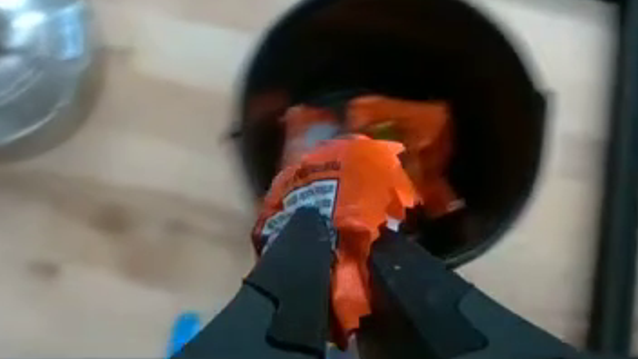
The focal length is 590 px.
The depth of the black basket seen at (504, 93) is 12.2 in.
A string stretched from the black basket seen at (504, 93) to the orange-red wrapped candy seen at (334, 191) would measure 9.0 in.
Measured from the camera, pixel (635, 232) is 14.8 in away.
